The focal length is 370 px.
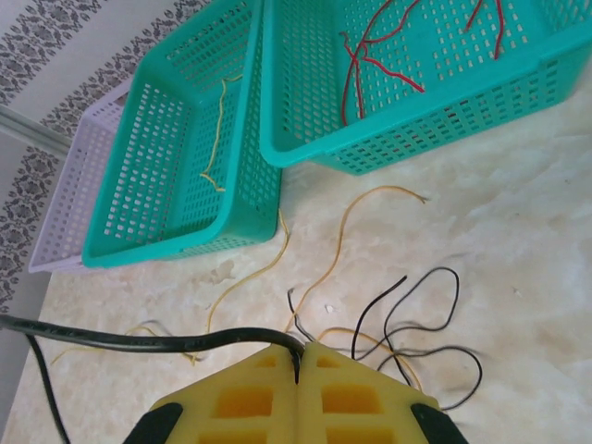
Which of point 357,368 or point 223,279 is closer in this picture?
point 357,368

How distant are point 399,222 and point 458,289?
8.0 cm

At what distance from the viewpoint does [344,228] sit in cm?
36.1

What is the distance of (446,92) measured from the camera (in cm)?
22.2

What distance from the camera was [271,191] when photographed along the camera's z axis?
404 mm

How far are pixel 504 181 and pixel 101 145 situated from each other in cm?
73.5

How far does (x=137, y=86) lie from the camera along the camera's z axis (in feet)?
1.79

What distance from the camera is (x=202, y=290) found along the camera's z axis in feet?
1.49

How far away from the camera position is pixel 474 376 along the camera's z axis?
25.3 centimetres

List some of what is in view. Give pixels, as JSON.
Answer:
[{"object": "yellow cable", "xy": [215, 139]}, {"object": "black cable", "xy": [140, 340]}]

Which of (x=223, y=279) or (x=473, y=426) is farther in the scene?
(x=223, y=279)

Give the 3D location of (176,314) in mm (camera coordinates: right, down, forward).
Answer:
(-154, 113, 466)

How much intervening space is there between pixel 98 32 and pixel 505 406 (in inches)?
30.05

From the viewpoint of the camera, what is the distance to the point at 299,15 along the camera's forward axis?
0.41 meters

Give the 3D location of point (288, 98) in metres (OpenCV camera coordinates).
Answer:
(-0.008, -0.122, 0.347)

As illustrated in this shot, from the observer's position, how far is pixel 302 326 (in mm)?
349

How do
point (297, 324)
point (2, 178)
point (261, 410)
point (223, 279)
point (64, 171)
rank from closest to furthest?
1. point (261, 410)
2. point (297, 324)
3. point (223, 279)
4. point (64, 171)
5. point (2, 178)

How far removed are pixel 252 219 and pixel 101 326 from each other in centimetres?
36.8
